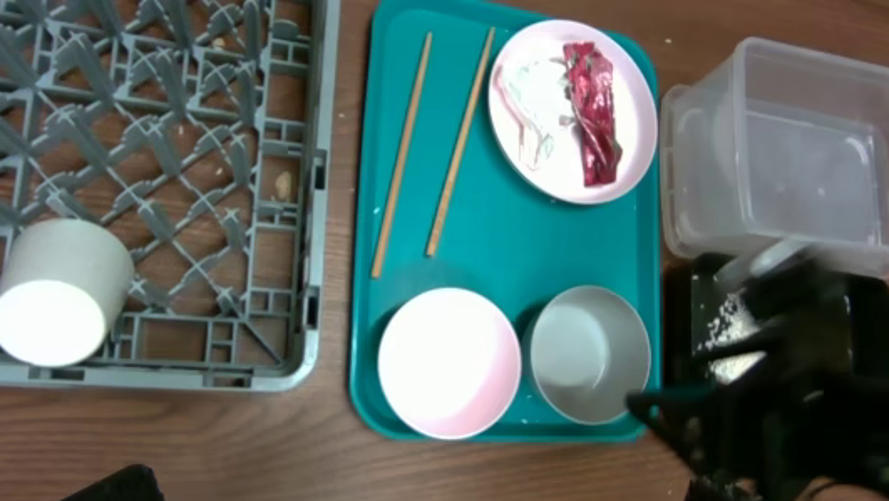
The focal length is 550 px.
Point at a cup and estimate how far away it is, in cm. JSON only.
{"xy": [71, 268], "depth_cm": 32.0}
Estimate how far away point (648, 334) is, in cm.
54.0
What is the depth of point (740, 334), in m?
0.58
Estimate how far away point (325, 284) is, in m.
0.47
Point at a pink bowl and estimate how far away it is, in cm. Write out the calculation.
Pixel: (449, 359)
Edge pixels: (450, 289), (450, 438)
Size in the image = 438 - 289 = 149 px
Real size ~ 12.0 cm
Depth = focal length * real size / size in the image = 550 * 12.0 / 149 = 44.3 cm
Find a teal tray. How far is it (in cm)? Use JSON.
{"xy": [531, 245], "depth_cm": 52.0}
